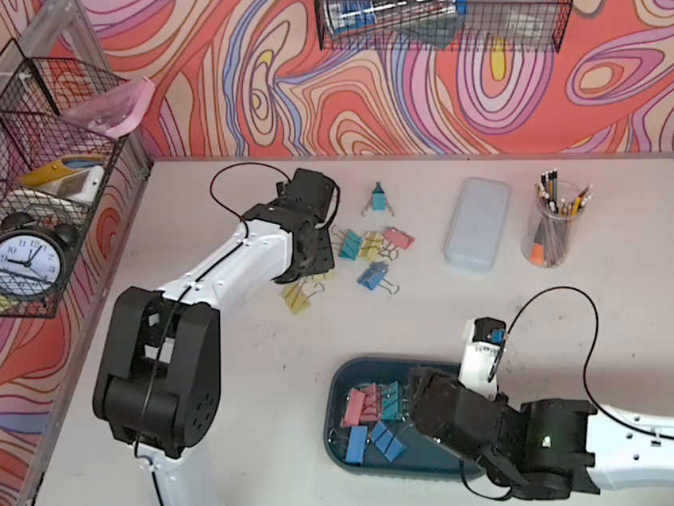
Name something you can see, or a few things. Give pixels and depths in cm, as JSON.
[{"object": "pink binder clip", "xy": [402, 241], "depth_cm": 107.9}, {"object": "clear pen cup", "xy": [556, 207], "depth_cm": 93.3}, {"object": "yellow white box in basket", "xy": [80, 179], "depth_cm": 74.8}, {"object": "black alarm clock", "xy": [25, 262], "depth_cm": 68.6}, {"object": "pink item in basket", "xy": [115, 111], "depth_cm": 78.6}]
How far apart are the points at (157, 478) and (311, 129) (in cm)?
78.5
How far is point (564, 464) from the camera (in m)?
0.52
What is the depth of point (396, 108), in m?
1.18
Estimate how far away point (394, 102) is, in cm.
117.1
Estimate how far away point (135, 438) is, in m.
0.53
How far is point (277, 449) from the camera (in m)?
0.88
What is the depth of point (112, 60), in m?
1.07
